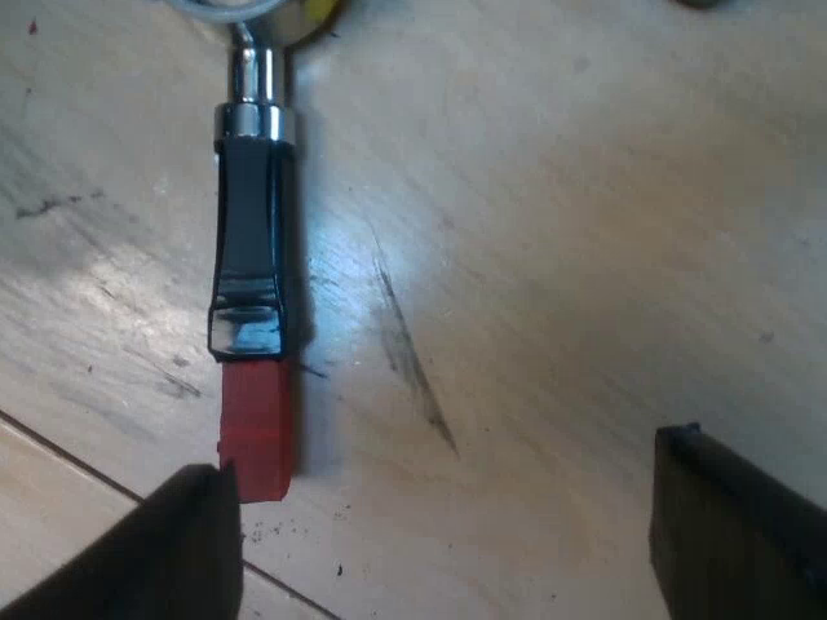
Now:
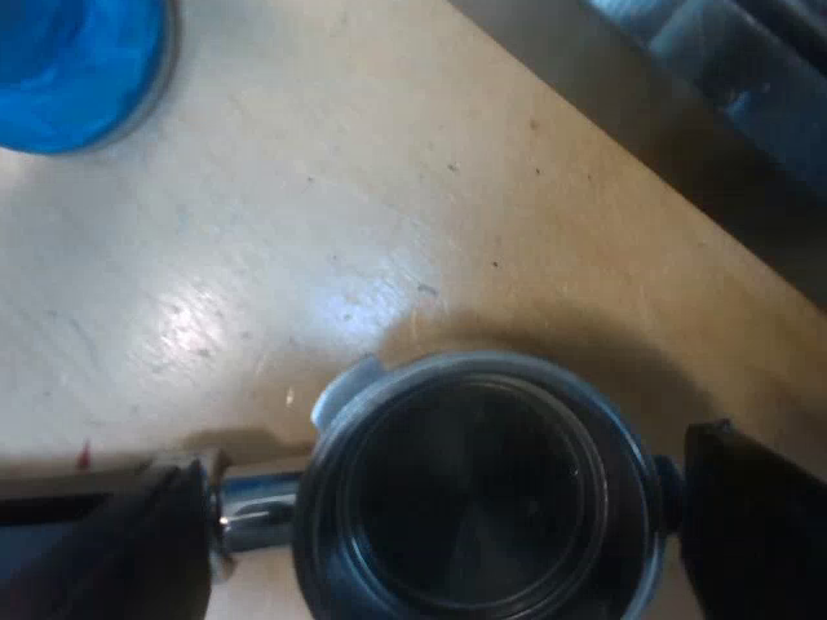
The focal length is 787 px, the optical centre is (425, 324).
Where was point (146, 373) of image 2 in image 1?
out of view
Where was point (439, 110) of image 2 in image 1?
out of view
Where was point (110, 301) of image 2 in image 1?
out of view
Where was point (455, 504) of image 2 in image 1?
out of view
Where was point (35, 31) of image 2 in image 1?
out of view
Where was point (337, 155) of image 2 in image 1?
out of view
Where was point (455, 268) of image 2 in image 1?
out of view
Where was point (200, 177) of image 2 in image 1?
out of view
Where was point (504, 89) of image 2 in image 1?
out of view
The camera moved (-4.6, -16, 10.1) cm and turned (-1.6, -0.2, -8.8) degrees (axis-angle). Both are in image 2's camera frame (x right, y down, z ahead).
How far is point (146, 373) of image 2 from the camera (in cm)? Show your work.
Match in image 1: out of view, so can't triangulate
Depth by eye ≈ 16.4 cm
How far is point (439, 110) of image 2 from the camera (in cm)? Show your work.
Match in image 1: out of view, so can't triangulate
Depth by eye ≈ 15.6 cm
